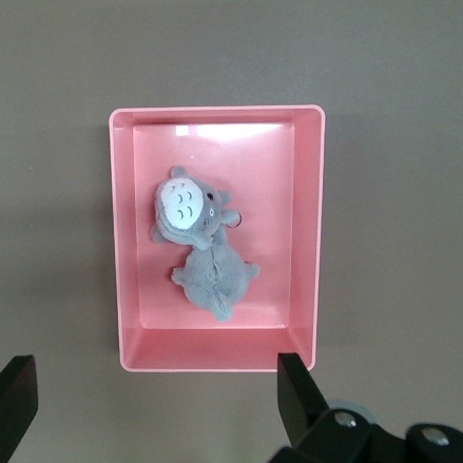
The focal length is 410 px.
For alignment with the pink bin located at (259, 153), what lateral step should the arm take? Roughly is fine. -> Right by 117 mm
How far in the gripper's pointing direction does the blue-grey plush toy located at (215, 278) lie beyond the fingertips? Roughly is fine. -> 347 mm
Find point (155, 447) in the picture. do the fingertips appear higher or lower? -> Higher
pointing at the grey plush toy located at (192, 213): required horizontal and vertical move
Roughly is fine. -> Right by 24 mm, then up by 20 mm
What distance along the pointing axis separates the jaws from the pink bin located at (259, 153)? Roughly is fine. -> 400 mm
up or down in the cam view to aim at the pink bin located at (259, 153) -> Up
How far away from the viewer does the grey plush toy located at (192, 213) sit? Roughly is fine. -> 496 mm
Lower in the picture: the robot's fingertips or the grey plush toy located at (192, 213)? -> The robot's fingertips
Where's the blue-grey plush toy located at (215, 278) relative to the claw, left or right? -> Right
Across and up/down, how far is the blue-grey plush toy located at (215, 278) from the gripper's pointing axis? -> Right by 54 mm, then down by 65 mm
